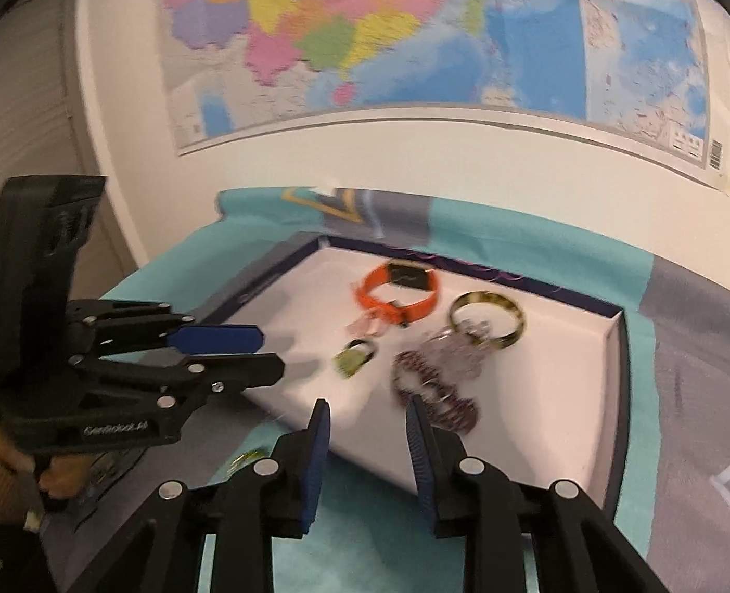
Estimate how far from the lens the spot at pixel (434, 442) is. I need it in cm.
Roughly 8.5 centimeters
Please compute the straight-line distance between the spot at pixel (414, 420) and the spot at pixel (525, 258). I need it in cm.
Roughly 26.6 centimeters
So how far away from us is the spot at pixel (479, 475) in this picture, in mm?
Roughly 67 millimeters
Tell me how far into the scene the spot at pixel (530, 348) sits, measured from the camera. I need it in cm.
Roughly 20.9 centimeters
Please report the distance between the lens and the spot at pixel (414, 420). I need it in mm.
Roughly 102 millimeters
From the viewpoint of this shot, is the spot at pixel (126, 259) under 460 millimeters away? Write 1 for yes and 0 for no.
0
